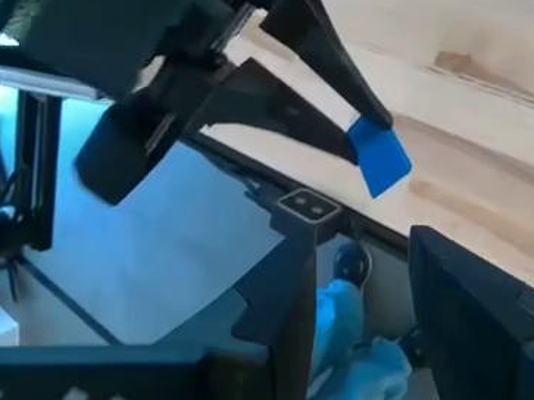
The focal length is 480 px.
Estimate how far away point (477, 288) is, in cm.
7.4
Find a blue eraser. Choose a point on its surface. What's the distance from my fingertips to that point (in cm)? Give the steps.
Where the fingertips would meet: pixel (369, 247), depth ~ 10.9 cm
Blue eraser: pixel (383, 161), depth ~ 20.4 cm
Forward = object depth - fingertip depth = 20.4 - 10.9 = 9.5 cm
Right of the fingertips ~ 1.5 cm
Down from the fingertips ~ -2.0 cm
Total distance = sqrt(forward**2 + right**2 + down**2) = sqrt(9.5**2 + 1.5**2 + (-2.0)**2) = 9.8 cm
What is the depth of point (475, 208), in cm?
36.5
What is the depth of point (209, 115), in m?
0.197
